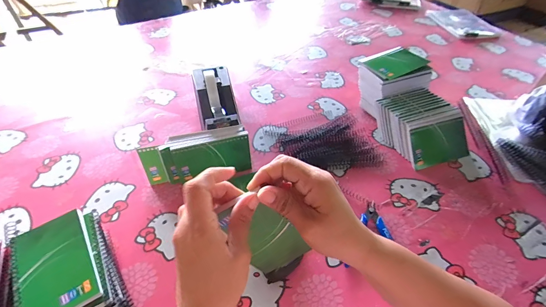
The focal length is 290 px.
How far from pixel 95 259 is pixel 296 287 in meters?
0.261

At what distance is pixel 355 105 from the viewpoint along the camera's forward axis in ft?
2.238

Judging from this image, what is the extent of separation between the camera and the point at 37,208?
487 mm

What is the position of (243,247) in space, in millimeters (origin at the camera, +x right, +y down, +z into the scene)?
(-24, 77, 239)

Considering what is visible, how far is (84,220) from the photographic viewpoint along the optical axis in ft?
1.280

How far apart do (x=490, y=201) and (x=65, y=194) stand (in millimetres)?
743

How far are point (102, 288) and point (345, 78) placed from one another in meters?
0.679

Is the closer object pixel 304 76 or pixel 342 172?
pixel 342 172

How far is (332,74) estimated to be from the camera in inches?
30.78

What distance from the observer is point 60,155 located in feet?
1.875

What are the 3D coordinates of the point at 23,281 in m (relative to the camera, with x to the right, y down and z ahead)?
(-0.284, 0.146, 0.332)

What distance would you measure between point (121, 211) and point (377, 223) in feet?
1.386

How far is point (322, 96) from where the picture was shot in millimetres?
711

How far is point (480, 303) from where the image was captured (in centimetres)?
28.8

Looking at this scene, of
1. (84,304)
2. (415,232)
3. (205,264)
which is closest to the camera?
(205,264)

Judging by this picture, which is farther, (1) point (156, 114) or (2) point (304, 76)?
(2) point (304, 76)

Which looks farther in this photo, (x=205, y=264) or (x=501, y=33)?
(x=501, y=33)

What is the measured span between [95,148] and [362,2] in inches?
42.58

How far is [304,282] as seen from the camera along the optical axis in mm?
409

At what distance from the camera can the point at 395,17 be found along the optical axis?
42.15 inches

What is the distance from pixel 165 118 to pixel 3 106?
39.2 cm

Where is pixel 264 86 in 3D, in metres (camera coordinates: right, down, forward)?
(-0.023, -0.171, 0.745)

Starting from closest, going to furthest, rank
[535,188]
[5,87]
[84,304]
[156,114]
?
[84,304], [535,188], [156,114], [5,87]
